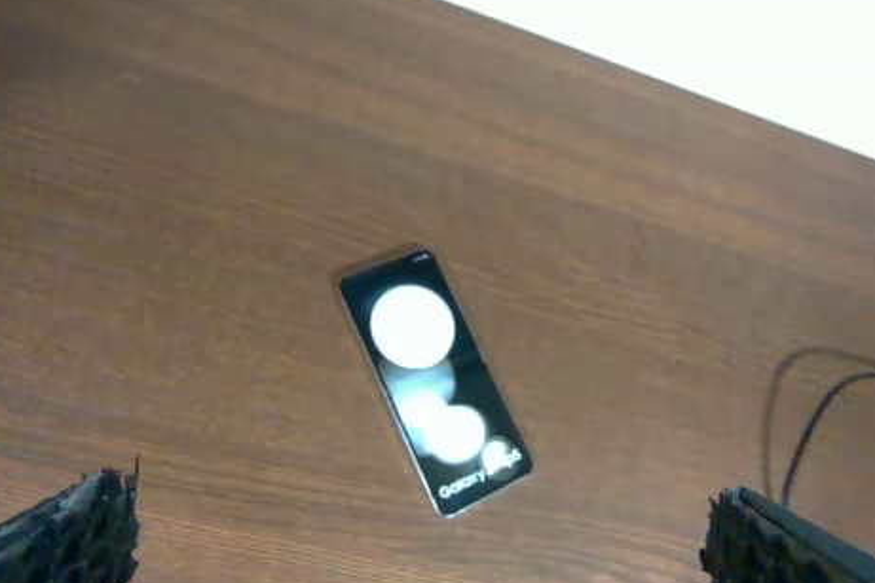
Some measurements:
Q: Question for the scene: gripper goes 10 cm ahead in its facing direction — is the phone @ x=456, y=422 still beyond it?
A: yep
Q: Can you confirm the phone @ x=456, y=422 lies to the right of the end effector?
A: yep
